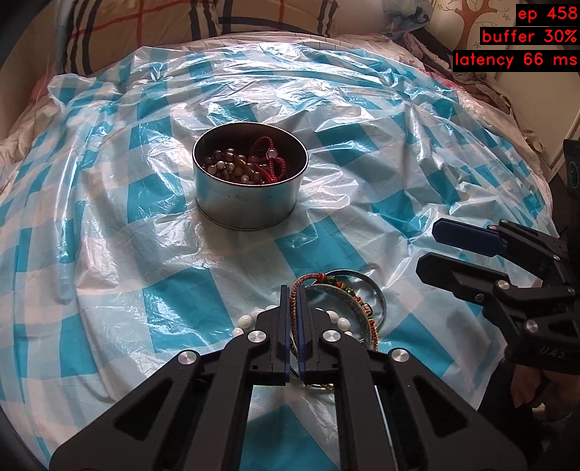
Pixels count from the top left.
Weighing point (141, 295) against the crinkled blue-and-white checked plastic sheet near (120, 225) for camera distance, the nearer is point (141, 295).
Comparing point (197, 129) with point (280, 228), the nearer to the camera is point (280, 228).
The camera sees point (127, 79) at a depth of 35.3 cm.
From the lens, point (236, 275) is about 15.2 cm away.
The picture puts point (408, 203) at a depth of 21.7 cm.
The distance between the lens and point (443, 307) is 13.9 cm.
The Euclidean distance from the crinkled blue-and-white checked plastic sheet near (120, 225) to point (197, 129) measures 14.8 cm.
